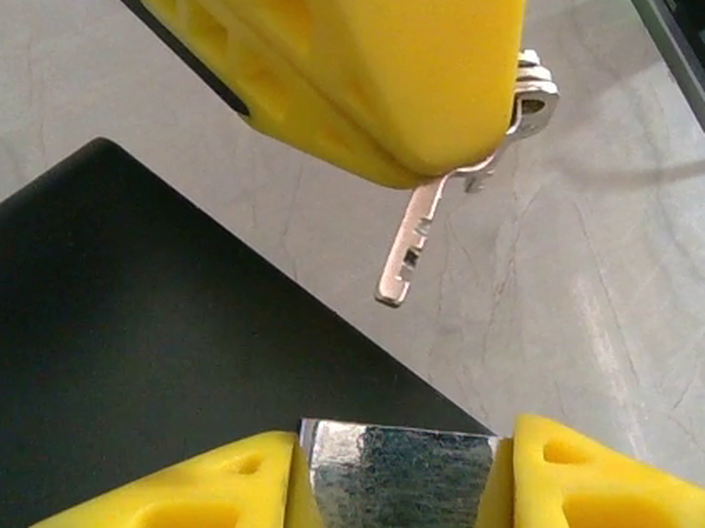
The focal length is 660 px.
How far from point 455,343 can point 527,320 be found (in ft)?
0.121

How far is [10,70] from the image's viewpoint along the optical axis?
1.290ft

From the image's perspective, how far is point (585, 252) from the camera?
0.326m

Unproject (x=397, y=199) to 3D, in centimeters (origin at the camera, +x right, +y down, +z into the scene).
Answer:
(2.4, -3.5, 34.4)

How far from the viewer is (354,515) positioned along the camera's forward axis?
8.3cm

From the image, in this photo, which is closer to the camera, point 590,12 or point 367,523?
point 367,523

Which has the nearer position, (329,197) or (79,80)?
(329,197)

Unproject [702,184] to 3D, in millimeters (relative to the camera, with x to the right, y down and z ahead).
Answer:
(193, -44, 345)

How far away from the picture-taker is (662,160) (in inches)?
13.91

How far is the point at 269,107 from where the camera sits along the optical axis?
0.336ft

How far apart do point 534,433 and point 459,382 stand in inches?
8.44

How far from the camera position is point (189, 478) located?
3.04 inches

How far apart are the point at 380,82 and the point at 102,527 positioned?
56 mm

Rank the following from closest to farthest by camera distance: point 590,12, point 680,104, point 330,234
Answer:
point 330,234 < point 680,104 < point 590,12

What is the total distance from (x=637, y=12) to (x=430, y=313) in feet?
0.870

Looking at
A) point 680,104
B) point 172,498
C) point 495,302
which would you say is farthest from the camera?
point 680,104

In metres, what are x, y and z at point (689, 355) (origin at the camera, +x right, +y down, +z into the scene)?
(0.157, 0.043, 0.299)

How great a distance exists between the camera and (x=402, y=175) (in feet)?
0.290

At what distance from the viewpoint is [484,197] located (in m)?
0.344

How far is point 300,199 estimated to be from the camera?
1.132 feet

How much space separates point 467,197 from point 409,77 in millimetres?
270

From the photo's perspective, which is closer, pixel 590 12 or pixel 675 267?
pixel 675 267
